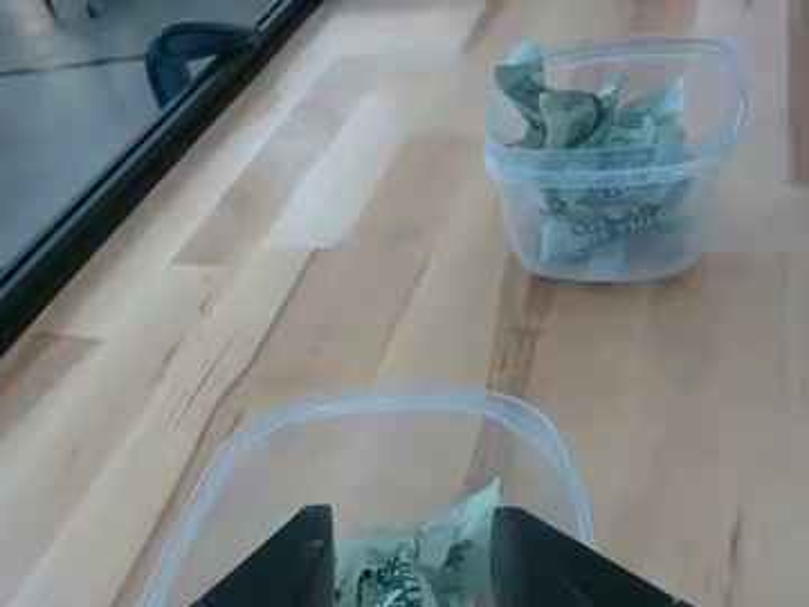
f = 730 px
- How far left or right of the fingertips is the wider bin at (544, 176)?
- right: 0.052 metres
- How far should I advance the hand so its fingertips are level with the wider bin at (544, 176)?
- around 0.148 metres
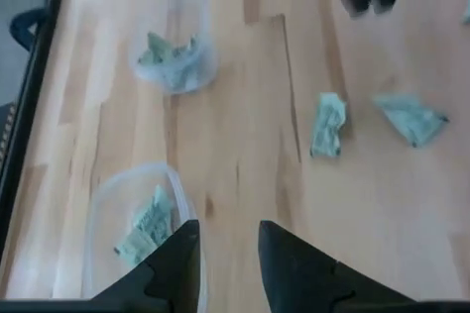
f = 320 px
- How far left or right of the fingertips is the green packet at (151, 233)?
- left: 0.056 metres
- How far should I advance the hand so its fingertips are level with the green packet at (151, 233)?
- around 0.162 metres
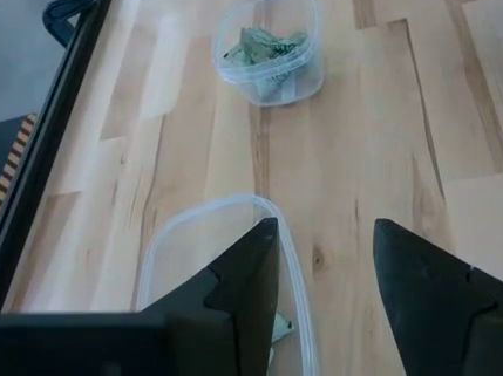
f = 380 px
- How far left or right of the fingertips is the small bin at (202, 231)?
- left: 0.079 metres
- How far should I advance the hand so its fingertips are level with the small bin at (202, 231)?
- around 0.157 metres
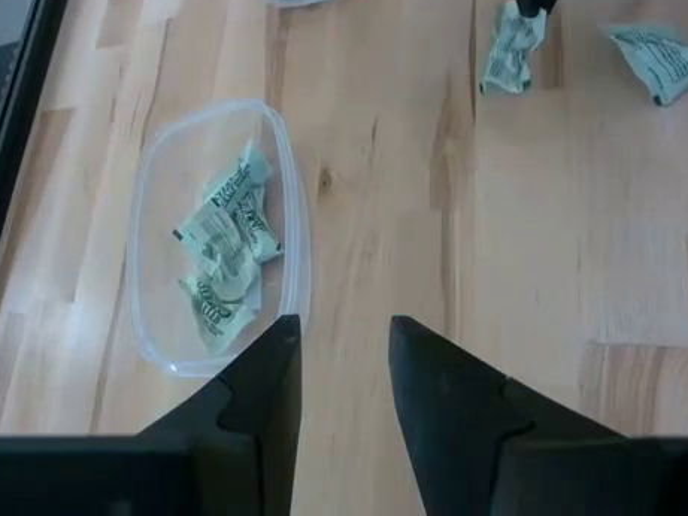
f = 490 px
- How far left or right of the fingertips is the green packet at (672, 63)?
- right: 0.157 metres
- How far should I advance the hand so its fingertips are level with the green packet at (672, 63)?
- around 0.138 metres
